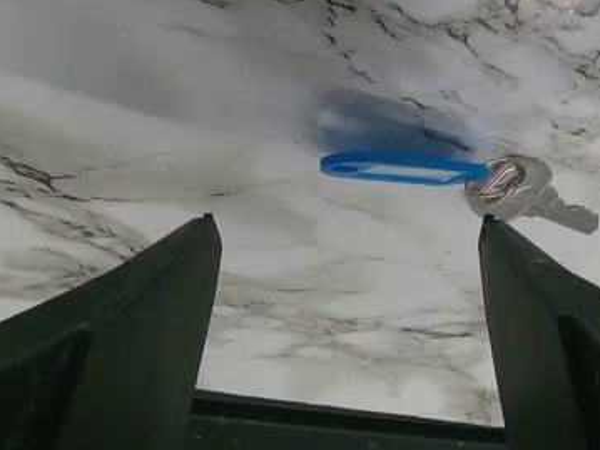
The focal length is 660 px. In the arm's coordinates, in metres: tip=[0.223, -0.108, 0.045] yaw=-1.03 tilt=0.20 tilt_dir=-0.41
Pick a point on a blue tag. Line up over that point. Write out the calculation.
Blue tag: pixel (383, 168)
Where the gripper would land: (333, 151)
Offset right in the image ≈ 0.013 m
Offset up in the image ≈ -0.009 m
Image right, in the arm's axes = (cos(yaw), sin(yaw)) = (cos(-1.03), sin(-1.03)) = (0.515, -0.857)
Image up, in the arm's axes = (-sin(yaw), cos(yaw)) = (0.857, 0.515)
Move = offset right * image right + offset up * image up = 0.013 * (0.515, -0.857) + (-0.009) * (0.857, 0.515) = (-0.001, -0.016) m
Goal = tip + move = (0.223, -0.108) + (-0.001, -0.016) = (0.222, -0.124) m
Distance to move = sqrt((-0.001)^2 + (-0.016)^2) = 0.016 m
Lined up before moving (within 0.02 m)? 0.016 < 0.02, so yes
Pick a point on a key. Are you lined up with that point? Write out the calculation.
Key: pixel (517, 189)
Where the gripper would land: (333, 151)
Offset right in the image ≈ 0.056 m
Offset up in the image ≈ -0.030 m
Image right, in the arm's axes = (cos(yaw), sin(yaw)) = (cos(-1.03), sin(-1.03)) = (0.515, -0.857)
Image up, in the arm's axes = (-sin(yaw), cos(yaw)) = (0.857, 0.515)
Move = offset right * image right + offset up * image up = 0.056 * (0.515, -0.857) + (-0.030) * (0.857, 0.515) = (0.003, -0.063) m
Goal = tip + move = (0.223, -0.108) + (0.003, -0.063) = (0.226, -0.171) m
Distance to move = sqrt(0.003^2 + (-0.063)^2) = 0.063 m
Lined up (within 0.02 m)? 0.063 >= 0.02, so no
